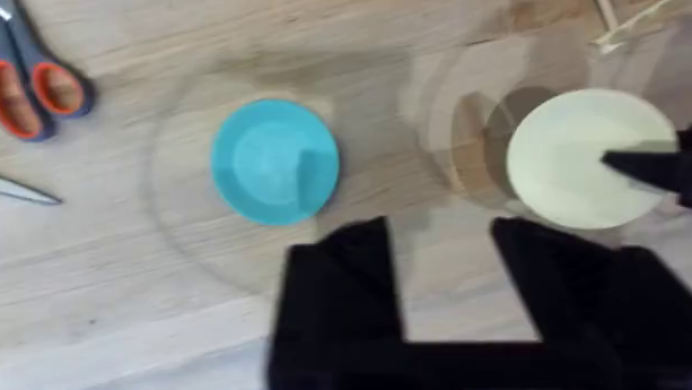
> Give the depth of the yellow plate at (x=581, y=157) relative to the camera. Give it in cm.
Its depth is about 32.6 centimeters.
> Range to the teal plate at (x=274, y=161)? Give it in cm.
About 37.7 centimeters.
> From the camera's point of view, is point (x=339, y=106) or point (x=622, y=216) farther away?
My answer is point (x=339, y=106).
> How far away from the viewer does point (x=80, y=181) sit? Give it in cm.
Estimated at 36.7 centimeters.
